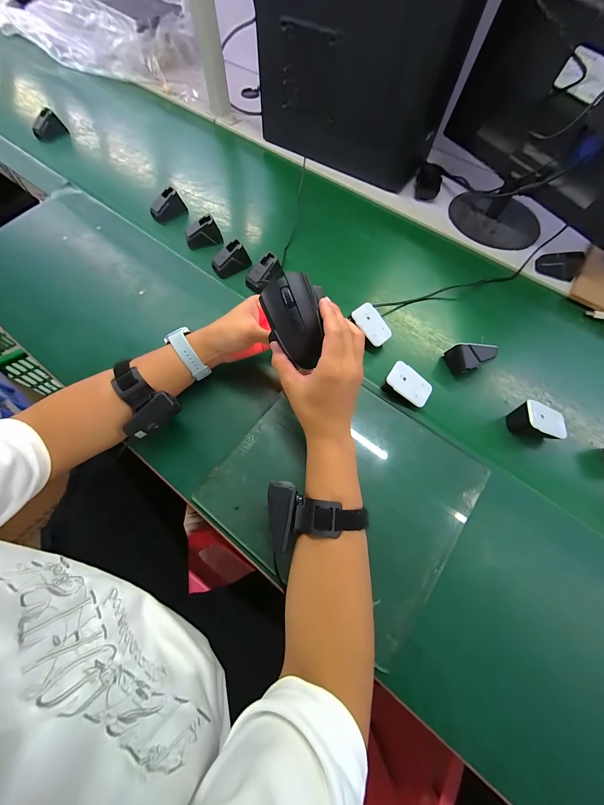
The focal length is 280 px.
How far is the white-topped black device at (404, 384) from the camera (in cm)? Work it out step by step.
Opposite edges: (389, 372), (429, 396)
True size ≈ 7.0 cm
Size in the image = √((429 − 389)² + (396 − 372)²) = 47 px
Depth = focal length × true size ÷ size in the image = 280 × 7.0 ÷ 47 = 41.7 cm
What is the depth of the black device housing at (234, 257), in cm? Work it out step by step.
Opposite edges: (213, 269), (246, 251)
True size ≈ 7.0 cm
Size in the image = √((246 − 213)² + (269 − 251)²) = 38 px
Depth = focal length × true size ÷ size in the image = 280 × 7.0 ÷ 38 = 51.6 cm
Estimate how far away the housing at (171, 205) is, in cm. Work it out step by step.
Opposite edges: (152, 217), (181, 198)
True size ≈ 7.0 cm
Size in the image = √((181 − 152)² + (217 − 198)²) = 35 px
Depth = focal length × true size ÷ size in the image = 280 × 7.0 ÷ 35 = 56.0 cm
